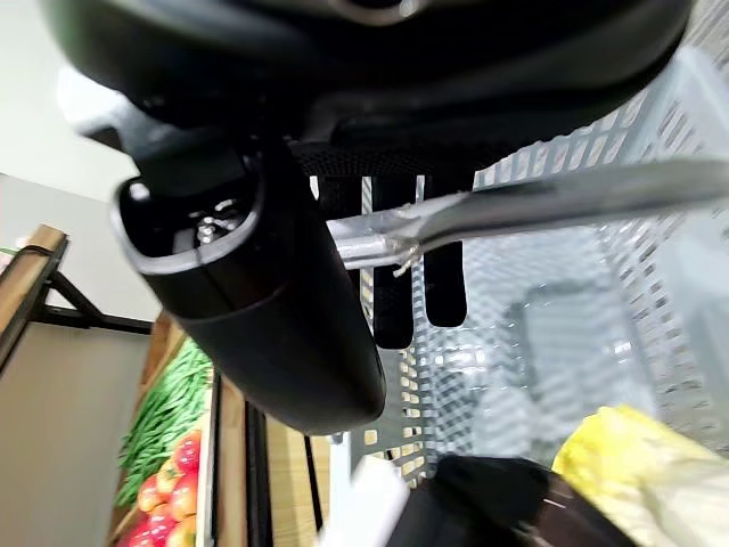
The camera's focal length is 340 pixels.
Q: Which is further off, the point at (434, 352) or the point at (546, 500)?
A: the point at (434, 352)
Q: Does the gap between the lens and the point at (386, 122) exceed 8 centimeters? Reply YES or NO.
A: NO
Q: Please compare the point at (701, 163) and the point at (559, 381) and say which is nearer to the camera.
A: the point at (701, 163)
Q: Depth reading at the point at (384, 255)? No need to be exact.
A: 11 centimeters
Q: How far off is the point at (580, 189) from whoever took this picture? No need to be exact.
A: 10 centimeters
